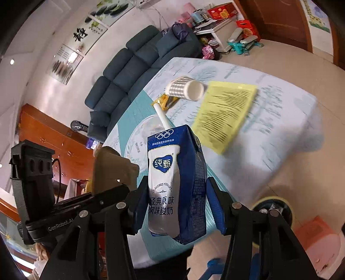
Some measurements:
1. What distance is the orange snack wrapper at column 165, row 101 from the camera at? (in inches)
15.2 in.
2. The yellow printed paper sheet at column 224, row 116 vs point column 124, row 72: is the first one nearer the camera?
Yes.
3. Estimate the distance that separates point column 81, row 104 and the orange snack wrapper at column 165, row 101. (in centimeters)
260.8 cm.
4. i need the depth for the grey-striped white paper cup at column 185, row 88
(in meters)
0.305 m.
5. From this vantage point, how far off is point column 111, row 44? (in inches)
60.8 in.
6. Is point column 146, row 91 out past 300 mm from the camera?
Yes.
